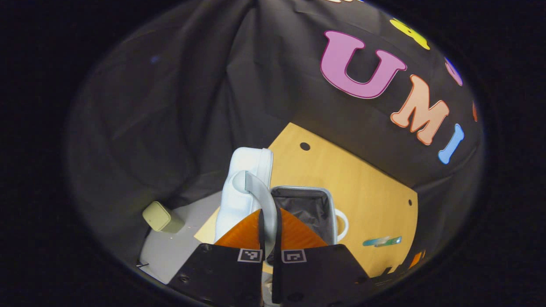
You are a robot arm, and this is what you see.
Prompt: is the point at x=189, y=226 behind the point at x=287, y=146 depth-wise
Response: yes

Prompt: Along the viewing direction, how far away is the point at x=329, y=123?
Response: about 68.2 cm

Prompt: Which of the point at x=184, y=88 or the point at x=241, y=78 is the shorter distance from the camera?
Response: the point at x=184, y=88

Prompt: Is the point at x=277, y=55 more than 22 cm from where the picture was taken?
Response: yes

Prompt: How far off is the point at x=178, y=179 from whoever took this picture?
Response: about 73.5 cm

